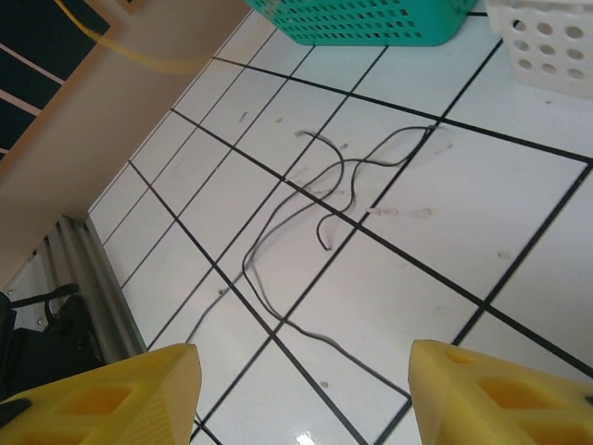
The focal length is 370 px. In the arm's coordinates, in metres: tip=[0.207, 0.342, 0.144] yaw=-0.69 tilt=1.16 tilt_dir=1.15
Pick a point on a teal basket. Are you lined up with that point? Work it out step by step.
Teal basket: at (311, 22)
Where the gripper would land if lowered straight down: (442, 419)
Error right in the picture ≈ -0.027 m
Error up in the picture ≈ 0.338 m
Picture right, in the arm's axes = (cos(yaw), sin(yaw)) = (cos(-0.69), sin(-0.69)) = (0.771, -0.637)
Picture up, in the arm's axes = (-sin(yaw), cos(yaw)) = (0.637, 0.771)
Move = error right × picture right + error up × picture up = -0.027 × (0.771, -0.637) + 0.338 × (0.637, 0.771) = (0.194, 0.278) m
Target = tip + move = (0.207, 0.342) + (0.194, 0.278) = (0.401, 0.620) m
Length of the move = √(0.194² + 0.278²) = 0.339 m
Lined up (within 0.02 m)? 0.339 ≥ 0.02, so no
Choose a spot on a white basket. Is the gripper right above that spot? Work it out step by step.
White basket: at (547, 34)
Where the gripper would land if lowered straight down: (442, 419)
Error right in the picture ≈ 0.110 m
Error up in the picture ≈ 0.166 m
Picture right, in the arm's axes = (cos(yaw), sin(yaw)) = (cos(-0.69), sin(-0.69)) = (0.771, -0.637)
Picture up, in the arm's axes = (-sin(yaw), cos(yaw)) = (0.637, 0.771)
Move = error right × picture right + error up × picture up = 0.110 × (0.771, -0.637) + 0.166 × (0.637, 0.771) = (0.191, 0.058) m
Target = tip + move = (0.207, 0.342) + (0.191, 0.058) = (0.398, 0.400) m
Length of the move = √(0.191² + 0.058²) = 0.200 m
Lined up (within 0.02 m)? 0.200 ≥ 0.02, so no
